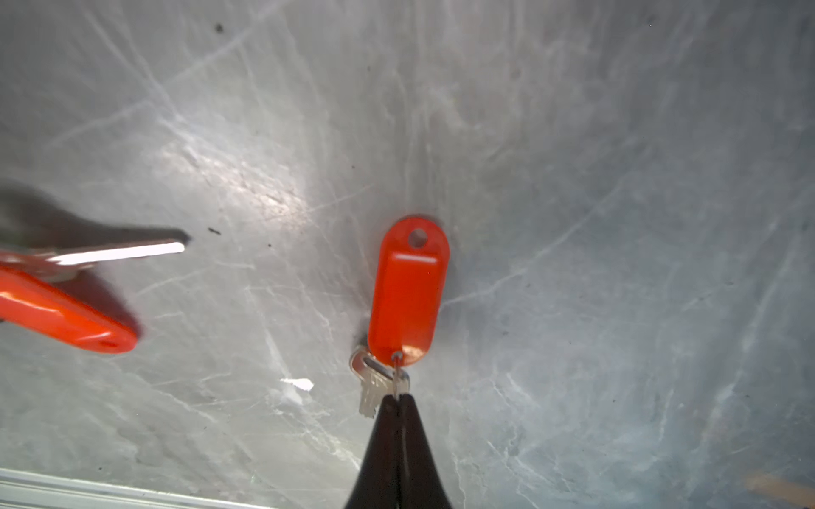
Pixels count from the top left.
the separate orange-tagged key @ <414, 251> grasp width:
22 mm.
the separate orange-tagged key @ <414, 251> longest dimension:
43 mm.
nearest to cam (the separate orange-tagged key @ <414, 251>|the silver key @ <377, 375>):
The separate orange-tagged key.
